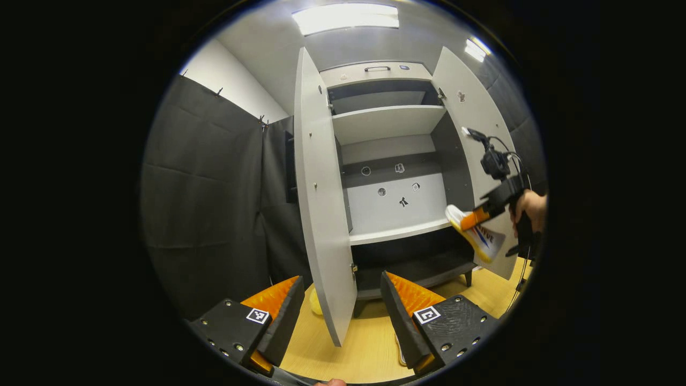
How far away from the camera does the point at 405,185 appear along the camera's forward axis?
0.710 metres

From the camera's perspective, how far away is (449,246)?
60.1cm

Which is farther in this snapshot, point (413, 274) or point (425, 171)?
point (425, 171)

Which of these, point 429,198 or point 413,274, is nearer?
point 413,274

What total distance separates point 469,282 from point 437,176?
543 mm

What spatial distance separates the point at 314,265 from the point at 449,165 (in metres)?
0.659

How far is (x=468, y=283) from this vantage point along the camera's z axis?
15.19 inches

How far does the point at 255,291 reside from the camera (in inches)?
34.77

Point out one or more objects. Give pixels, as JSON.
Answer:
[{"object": "wooden floor", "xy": [353, 348]}]

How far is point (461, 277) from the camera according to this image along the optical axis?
0.441 m

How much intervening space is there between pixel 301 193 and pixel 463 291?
0.606 meters

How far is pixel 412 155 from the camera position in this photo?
71.9 centimetres

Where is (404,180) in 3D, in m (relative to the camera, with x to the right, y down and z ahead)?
(0.280, -0.072, 0.712)

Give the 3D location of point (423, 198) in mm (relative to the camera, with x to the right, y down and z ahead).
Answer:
(366, 14, 697)

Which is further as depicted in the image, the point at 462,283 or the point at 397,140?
the point at 397,140

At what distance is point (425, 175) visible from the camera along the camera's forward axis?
705 millimetres

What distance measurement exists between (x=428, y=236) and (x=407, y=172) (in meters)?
0.328

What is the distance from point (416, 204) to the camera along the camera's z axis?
0.697 m
